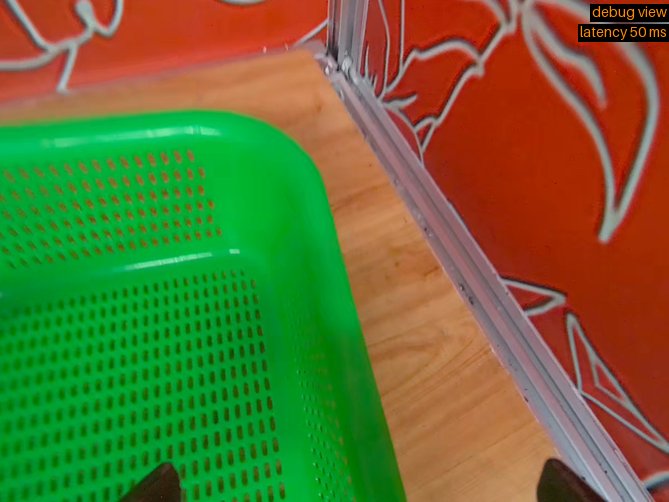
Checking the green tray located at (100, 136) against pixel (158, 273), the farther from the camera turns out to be pixel (158, 273).
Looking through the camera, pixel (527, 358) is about 313 mm away.
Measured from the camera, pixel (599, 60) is 210 mm away.
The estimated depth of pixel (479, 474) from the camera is 224 mm.
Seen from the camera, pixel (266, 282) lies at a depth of 275 mm.
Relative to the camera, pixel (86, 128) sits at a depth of 226 mm.
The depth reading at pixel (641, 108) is 195 mm.
